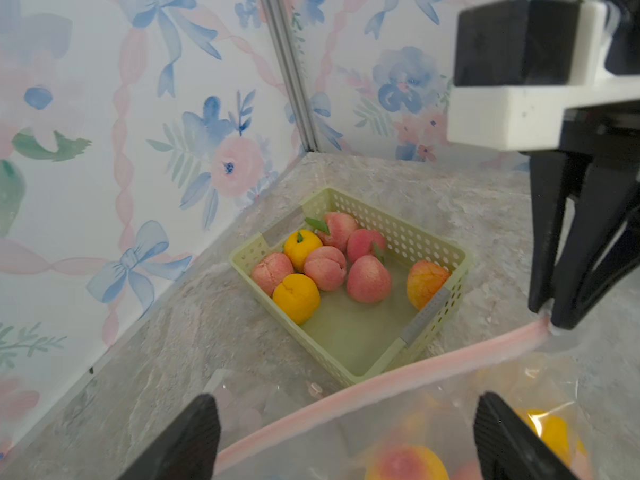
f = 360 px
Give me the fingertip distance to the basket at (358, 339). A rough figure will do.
Approximately 39 cm.

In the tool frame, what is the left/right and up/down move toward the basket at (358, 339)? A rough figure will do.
1 cm to the right; 27 cm down.

